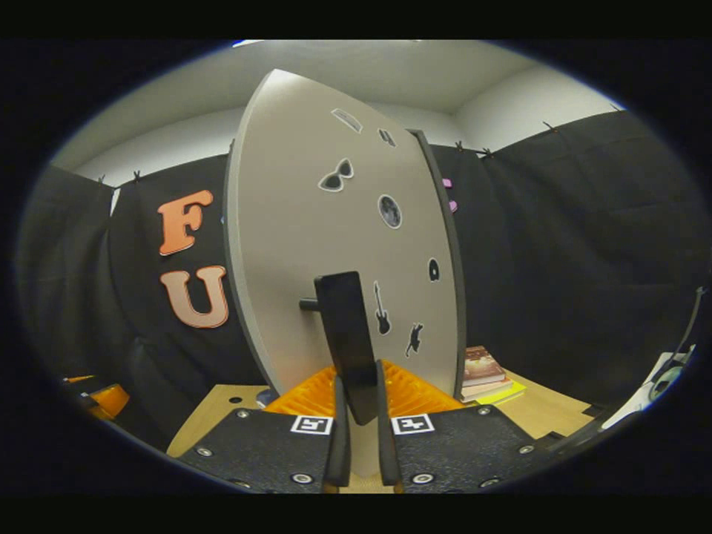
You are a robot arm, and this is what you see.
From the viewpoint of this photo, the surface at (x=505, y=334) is 94.4 cm away.
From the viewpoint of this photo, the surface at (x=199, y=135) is 106.1 cm away.
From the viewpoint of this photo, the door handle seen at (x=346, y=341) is 11.1 cm away.
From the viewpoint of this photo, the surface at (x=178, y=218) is 78.7 cm away.
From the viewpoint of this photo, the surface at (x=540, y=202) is 79.0 cm away.
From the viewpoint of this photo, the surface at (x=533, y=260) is 86.1 cm away.
